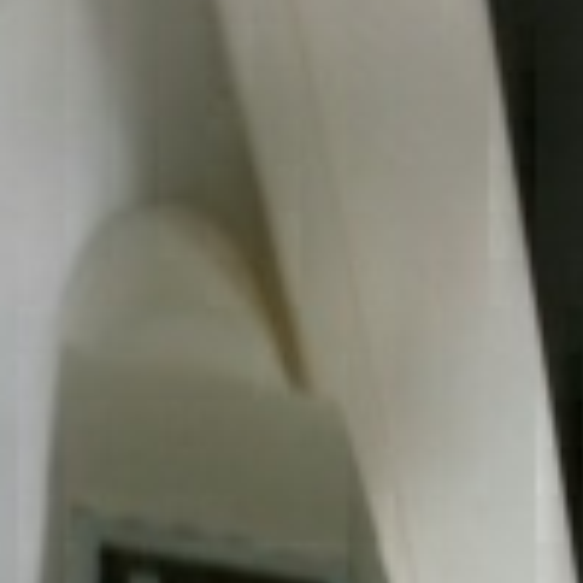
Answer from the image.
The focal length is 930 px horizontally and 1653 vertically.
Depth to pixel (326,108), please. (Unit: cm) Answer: 10.2 centimetres from the camera.
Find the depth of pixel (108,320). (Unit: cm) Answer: Around 11.6 centimetres.
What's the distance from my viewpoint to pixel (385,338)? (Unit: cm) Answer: Pixel (385,338) sits about 10.8 centimetres away.
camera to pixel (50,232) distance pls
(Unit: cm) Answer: Looks like 12.3 centimetres.
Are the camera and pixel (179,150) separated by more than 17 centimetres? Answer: Nope.
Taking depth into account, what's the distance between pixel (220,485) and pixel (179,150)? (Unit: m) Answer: It's about 0.040 metres.
